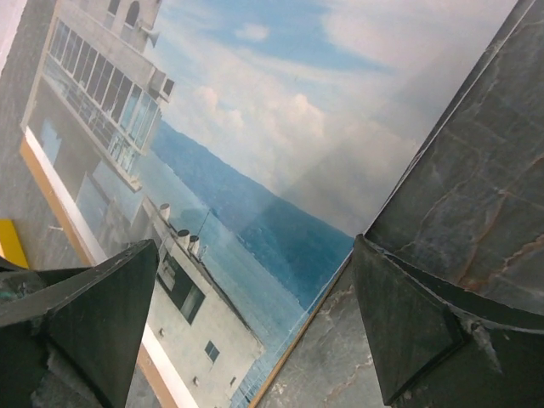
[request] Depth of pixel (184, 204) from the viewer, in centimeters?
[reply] 22.6
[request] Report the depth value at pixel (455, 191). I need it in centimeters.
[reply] 13.7
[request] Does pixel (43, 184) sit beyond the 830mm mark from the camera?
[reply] no
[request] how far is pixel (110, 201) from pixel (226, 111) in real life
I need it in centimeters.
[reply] 13.7
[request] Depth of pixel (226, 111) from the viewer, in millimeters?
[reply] 208
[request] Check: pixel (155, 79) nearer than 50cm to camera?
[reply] yes
